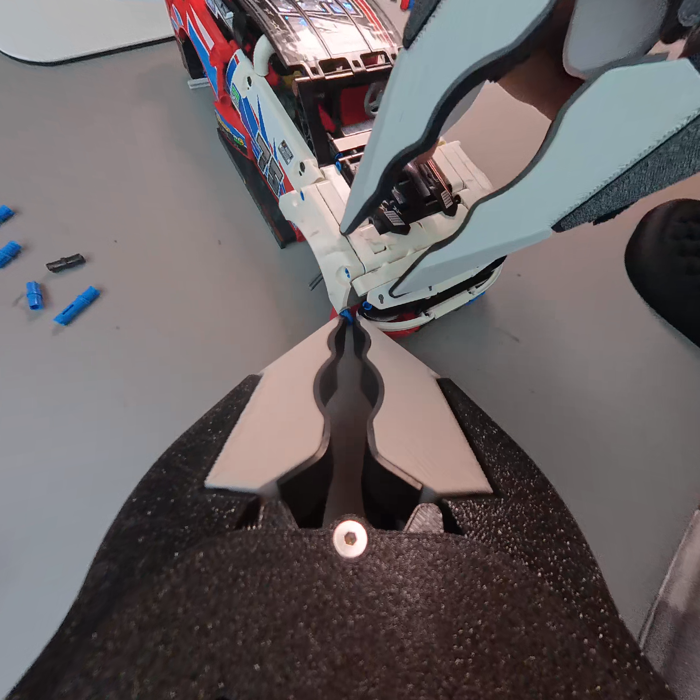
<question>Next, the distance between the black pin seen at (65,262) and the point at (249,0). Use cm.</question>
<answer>16.1</answer>
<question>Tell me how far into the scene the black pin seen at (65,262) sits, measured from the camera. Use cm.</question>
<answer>15.7</answer>
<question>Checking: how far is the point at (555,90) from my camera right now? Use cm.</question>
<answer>11.7</answer>
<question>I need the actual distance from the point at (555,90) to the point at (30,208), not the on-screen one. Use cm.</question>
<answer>26.9</answer>
